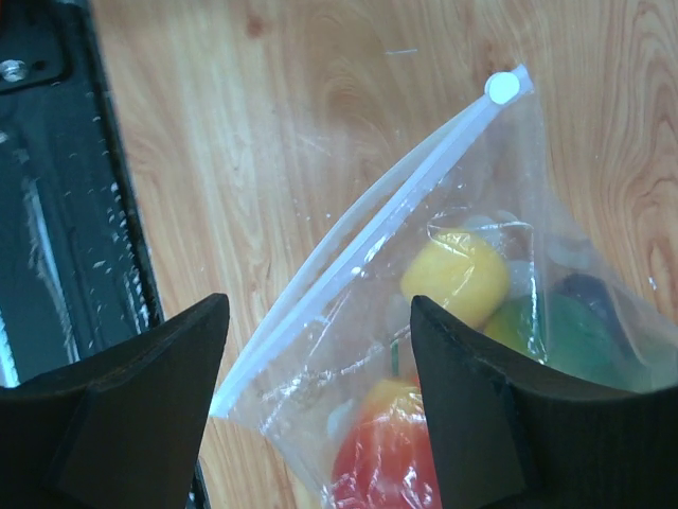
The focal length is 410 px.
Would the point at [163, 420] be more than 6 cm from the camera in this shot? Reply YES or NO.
YES
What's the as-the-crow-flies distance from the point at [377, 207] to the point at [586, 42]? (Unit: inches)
Roughly 7.0 in in a straight line.
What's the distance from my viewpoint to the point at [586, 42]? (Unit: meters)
The camera is 0.275 m from the point at [586, 42].
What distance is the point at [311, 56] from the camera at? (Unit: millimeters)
The depth is 289 mm.
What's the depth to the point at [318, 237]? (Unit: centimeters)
30.0 cm, roughly.
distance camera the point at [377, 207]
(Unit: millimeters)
Looks like 295 mm.
